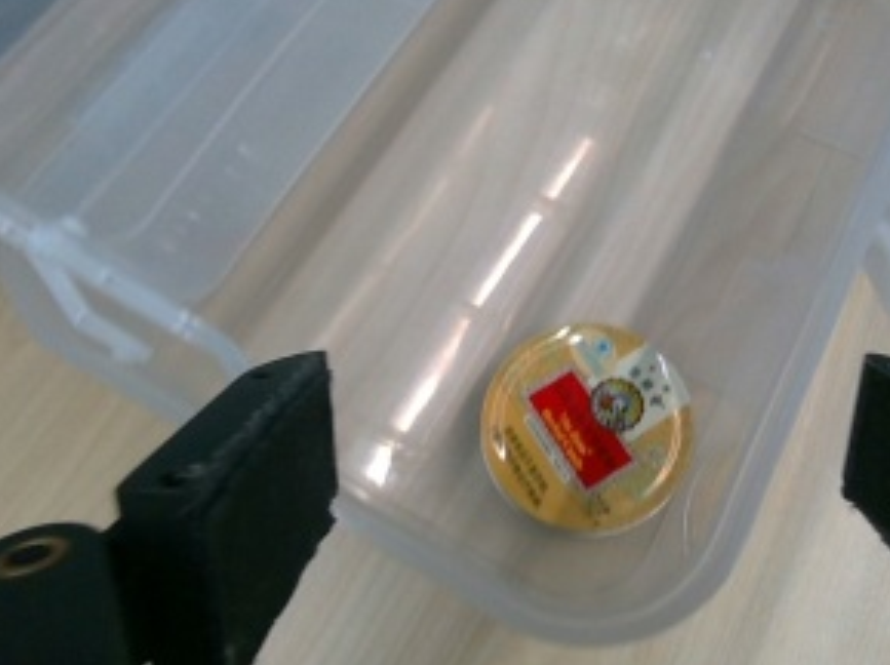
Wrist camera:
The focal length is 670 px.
<question>Does this frame include the round gold tin? Yes or no?</question>
<answer>Yes.</answer>
